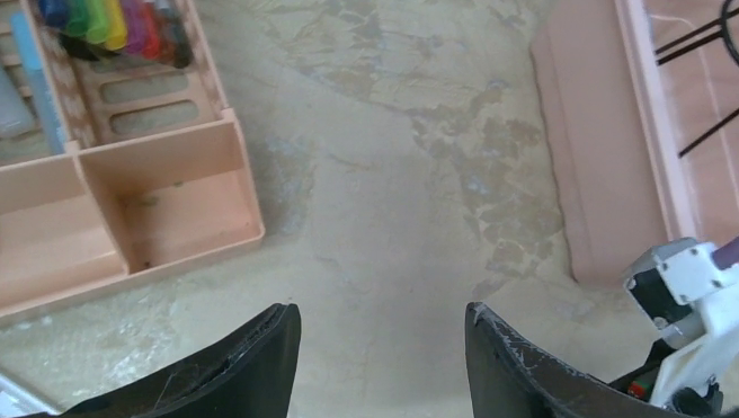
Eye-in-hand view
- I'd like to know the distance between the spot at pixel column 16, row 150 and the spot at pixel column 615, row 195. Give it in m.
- 0.408 m.
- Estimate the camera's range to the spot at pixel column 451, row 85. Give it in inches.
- 16.9 in.
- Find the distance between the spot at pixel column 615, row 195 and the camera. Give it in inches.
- 13.3 in.
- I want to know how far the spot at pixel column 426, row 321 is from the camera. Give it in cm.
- 37.3 cm.
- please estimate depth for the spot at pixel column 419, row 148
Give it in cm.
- 40.8 cm.
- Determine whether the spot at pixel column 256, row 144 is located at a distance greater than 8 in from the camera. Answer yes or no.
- Yes.
